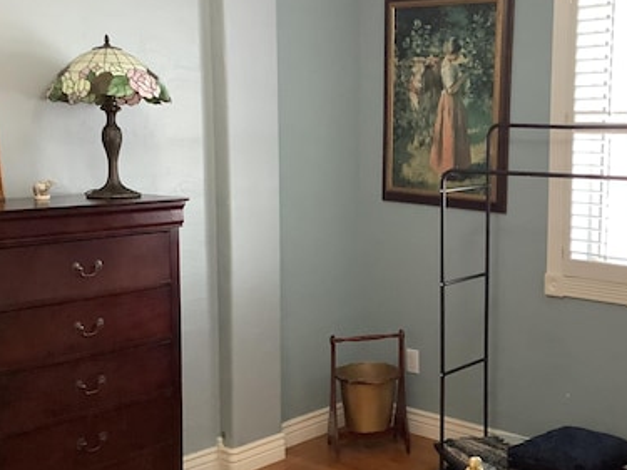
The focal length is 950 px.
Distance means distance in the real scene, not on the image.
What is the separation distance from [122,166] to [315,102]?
108cm

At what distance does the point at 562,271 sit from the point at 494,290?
36 centimetres

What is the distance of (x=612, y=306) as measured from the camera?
3.75m

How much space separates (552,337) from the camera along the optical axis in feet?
13.0

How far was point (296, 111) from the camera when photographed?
431 cm

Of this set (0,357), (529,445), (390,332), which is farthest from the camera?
(390,332)

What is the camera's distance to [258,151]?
160 inches

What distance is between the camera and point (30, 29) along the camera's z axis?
3.37 m

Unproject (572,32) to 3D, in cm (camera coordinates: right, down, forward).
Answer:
(103, -81, 375)

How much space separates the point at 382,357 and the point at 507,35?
1.65 metres

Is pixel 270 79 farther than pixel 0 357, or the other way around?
pixel 270 79

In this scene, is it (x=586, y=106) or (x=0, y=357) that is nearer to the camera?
(x=0, y=357)

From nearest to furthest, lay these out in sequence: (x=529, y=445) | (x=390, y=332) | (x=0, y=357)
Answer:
(x=0, y=357) → (x=529, y=445) → (x=390, y=332)

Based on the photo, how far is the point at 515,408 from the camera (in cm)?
413

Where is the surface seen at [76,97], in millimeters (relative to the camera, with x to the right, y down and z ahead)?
(-785, -455, 3242)

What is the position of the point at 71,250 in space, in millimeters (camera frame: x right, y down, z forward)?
(-767, 48, 3099)

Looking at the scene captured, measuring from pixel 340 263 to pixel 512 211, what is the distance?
943mm

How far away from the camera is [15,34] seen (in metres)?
3.34

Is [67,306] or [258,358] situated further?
[258,358]

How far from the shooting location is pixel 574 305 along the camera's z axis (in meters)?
3.88

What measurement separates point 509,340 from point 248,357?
3.71ft

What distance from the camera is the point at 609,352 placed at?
3.78 metres

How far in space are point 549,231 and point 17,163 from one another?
2.08m
